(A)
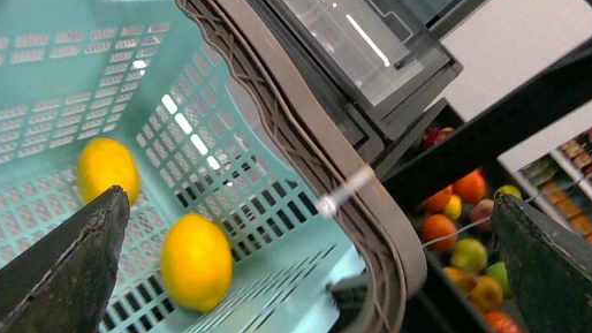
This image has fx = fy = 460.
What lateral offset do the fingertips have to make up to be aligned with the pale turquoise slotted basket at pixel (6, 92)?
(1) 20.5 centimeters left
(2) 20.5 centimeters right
1
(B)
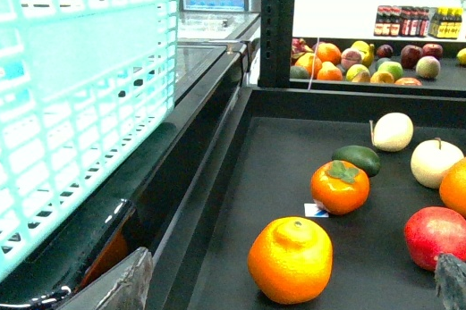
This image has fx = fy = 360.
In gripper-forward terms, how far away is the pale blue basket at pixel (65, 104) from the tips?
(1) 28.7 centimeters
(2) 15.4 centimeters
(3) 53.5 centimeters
2
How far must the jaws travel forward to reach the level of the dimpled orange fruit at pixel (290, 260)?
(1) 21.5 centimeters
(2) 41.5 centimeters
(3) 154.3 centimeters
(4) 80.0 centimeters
1
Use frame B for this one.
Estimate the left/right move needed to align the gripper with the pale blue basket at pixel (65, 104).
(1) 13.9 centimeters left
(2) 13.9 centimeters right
1
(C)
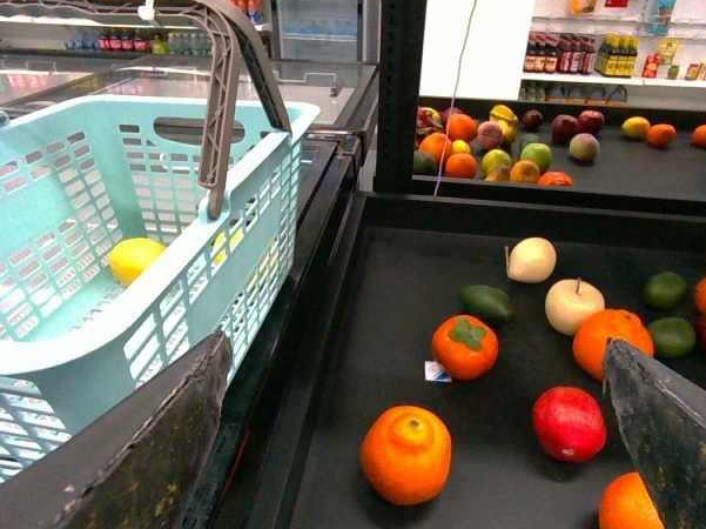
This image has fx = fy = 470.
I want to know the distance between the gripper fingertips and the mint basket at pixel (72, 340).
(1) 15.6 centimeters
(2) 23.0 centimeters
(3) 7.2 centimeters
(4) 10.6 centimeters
1
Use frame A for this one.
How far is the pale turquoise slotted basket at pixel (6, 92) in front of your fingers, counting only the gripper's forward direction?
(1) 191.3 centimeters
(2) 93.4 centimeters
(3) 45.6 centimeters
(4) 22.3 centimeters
4
